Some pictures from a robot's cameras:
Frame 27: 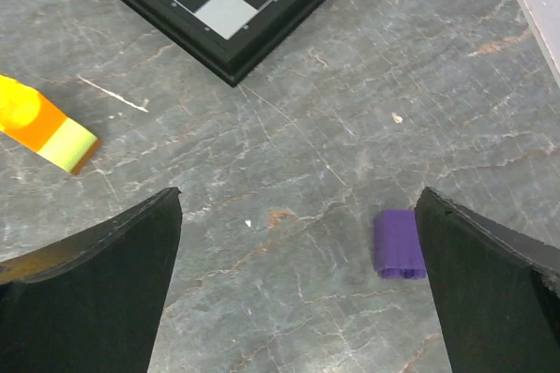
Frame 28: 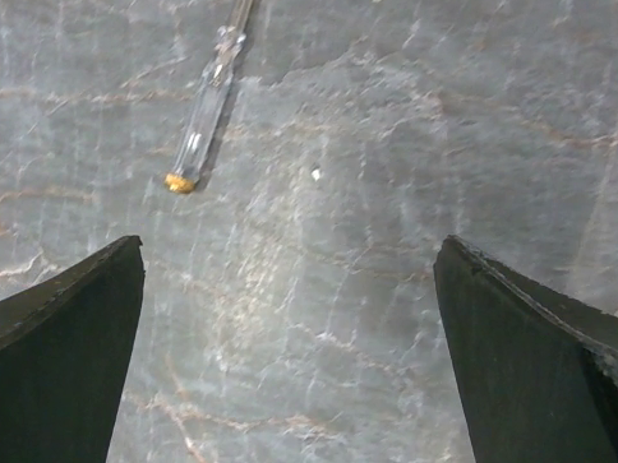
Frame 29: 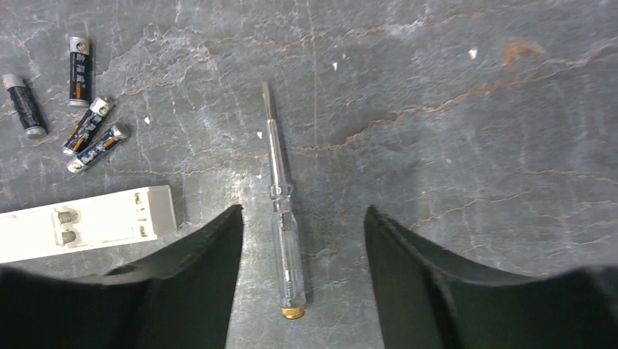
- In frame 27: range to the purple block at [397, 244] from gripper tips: 13.5 centimetres
